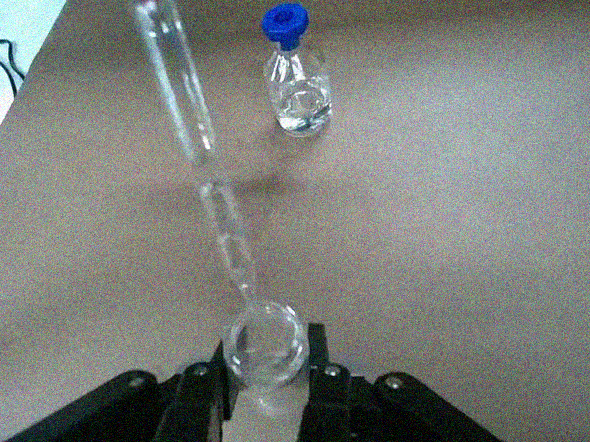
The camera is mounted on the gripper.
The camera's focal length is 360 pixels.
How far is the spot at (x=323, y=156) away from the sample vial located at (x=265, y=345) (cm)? 23.9
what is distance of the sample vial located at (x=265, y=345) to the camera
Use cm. 12.7
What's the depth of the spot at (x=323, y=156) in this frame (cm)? 33.7
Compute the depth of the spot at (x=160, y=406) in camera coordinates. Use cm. 8.4
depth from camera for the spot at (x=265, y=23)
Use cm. 27.5
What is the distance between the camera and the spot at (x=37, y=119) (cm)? 44.4
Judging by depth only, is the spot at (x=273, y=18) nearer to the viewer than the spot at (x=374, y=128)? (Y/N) Y
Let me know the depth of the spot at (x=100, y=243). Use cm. 34.1
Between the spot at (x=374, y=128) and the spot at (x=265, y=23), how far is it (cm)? 13.4
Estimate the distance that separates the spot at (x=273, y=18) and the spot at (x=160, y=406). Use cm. 28.1
